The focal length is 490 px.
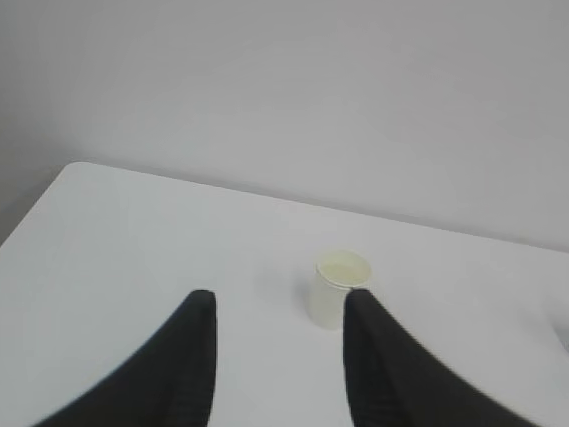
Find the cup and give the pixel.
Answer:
[340, 288]

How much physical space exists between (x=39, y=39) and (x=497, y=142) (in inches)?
29.34

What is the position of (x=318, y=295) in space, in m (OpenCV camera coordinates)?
(0.043, 0.103, 0.622)

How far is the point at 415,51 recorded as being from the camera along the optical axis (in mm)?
731

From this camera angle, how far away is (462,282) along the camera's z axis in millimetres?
776

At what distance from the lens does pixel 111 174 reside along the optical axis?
0.826 m

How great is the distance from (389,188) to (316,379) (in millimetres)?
418

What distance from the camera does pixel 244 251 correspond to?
2.392ft

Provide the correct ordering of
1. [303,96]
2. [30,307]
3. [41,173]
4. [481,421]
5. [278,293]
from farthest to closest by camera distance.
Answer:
[41,173], [303,96], [278,293], [30,307], [481,421]

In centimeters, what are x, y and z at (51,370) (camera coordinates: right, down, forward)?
(-23.9, 16.1, 51.0)

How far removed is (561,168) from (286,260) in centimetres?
49.3

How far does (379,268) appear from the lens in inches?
30.02

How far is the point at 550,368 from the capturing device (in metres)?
0.663

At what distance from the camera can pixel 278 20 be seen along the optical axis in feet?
2.336

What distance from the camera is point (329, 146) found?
837mm

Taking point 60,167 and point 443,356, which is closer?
point 443,356

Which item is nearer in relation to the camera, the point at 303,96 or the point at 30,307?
the point at 30,307

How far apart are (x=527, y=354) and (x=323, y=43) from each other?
1.696 feet
